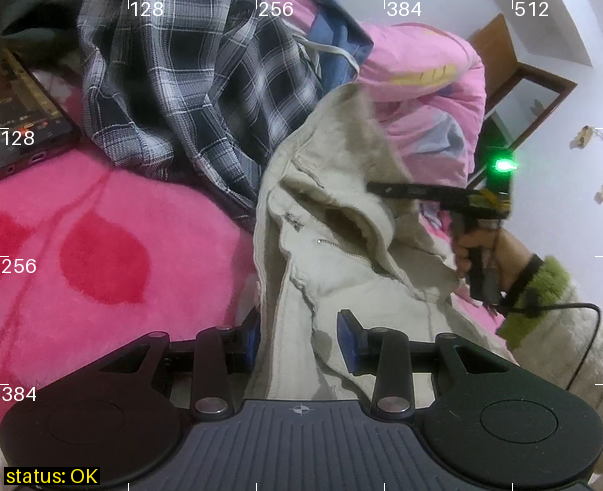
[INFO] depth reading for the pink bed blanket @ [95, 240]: 12 cm
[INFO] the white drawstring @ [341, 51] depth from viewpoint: 39 cm
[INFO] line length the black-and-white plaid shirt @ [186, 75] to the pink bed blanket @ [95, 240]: 13 cm
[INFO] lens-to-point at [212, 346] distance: 9 cm
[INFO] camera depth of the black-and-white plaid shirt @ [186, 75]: 18 cm
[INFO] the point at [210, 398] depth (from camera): 7 cm
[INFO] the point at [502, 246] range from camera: 31 cm
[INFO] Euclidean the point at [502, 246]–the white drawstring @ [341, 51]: 35 cm
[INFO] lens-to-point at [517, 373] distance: 6 cm
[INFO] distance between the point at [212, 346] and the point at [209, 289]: 7 cm
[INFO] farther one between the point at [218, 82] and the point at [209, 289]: The point at [218, 82]
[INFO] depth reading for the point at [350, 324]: 12 cm
